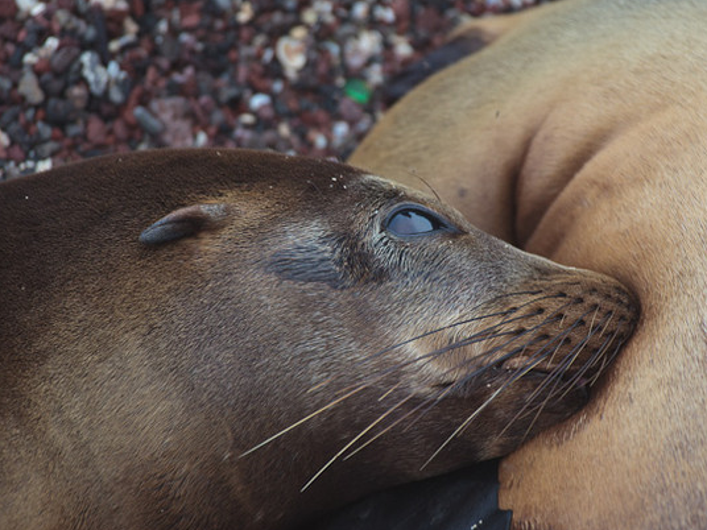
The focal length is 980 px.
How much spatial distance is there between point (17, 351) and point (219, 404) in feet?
1.53

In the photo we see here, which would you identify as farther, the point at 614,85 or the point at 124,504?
the point at 614,85

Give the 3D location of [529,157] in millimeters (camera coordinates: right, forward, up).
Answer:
(568, 3148, 347)

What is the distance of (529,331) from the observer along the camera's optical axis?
7.63 feet

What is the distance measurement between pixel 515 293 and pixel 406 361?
0.33 metres

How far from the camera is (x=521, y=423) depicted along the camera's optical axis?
2378 millimetres

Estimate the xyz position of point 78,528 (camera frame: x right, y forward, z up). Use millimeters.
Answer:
(-611, 2173, -585)

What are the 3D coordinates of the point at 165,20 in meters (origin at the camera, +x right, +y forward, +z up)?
(-0.80, 4.21, 1.05)

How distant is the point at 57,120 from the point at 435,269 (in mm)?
2082

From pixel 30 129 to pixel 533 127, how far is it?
1.97m

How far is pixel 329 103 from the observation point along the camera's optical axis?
14.0 feet

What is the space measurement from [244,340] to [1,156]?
1.92 m

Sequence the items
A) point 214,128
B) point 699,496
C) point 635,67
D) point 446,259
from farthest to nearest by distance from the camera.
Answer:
point 214,128 → point 635,67 → point 446,259 → point 699,496

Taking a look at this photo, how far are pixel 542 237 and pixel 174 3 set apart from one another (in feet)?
6.84

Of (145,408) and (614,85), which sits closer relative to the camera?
(145,408)

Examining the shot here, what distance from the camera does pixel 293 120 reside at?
4.20 metres

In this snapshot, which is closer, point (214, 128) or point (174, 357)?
point (174, 357)

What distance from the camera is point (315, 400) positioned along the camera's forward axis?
7.62 feet

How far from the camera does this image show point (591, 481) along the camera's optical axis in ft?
7.08

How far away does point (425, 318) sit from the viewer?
93.2 inches

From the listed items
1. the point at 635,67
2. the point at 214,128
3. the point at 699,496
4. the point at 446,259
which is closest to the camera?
the point at 699,496

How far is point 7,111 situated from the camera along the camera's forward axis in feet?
12.6

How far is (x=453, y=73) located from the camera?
3573 mm
